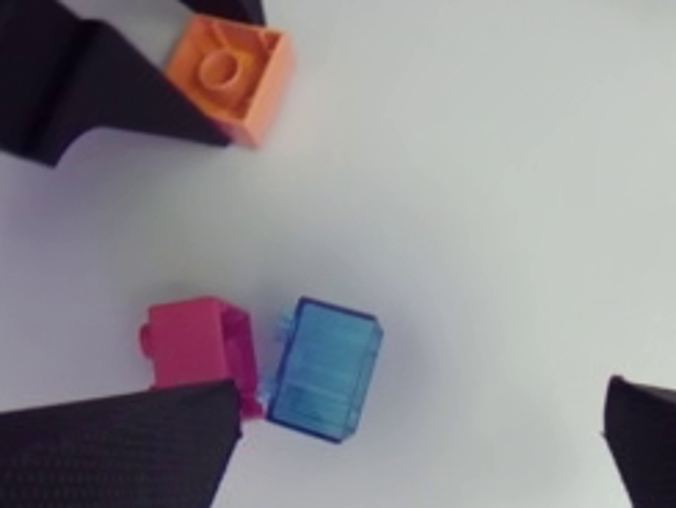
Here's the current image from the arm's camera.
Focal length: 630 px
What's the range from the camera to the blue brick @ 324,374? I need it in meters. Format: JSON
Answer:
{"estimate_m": 0.146}
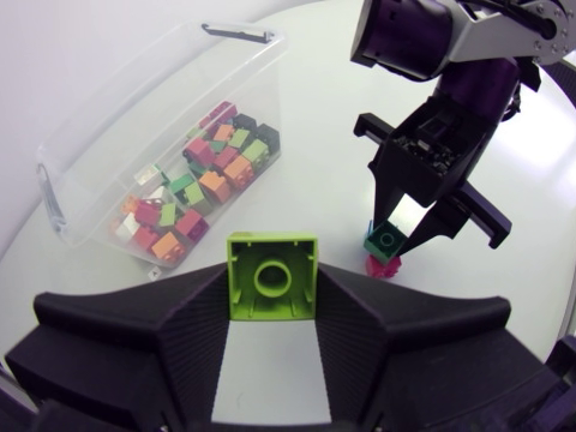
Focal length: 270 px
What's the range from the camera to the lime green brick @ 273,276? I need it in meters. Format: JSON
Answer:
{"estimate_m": 0.100}
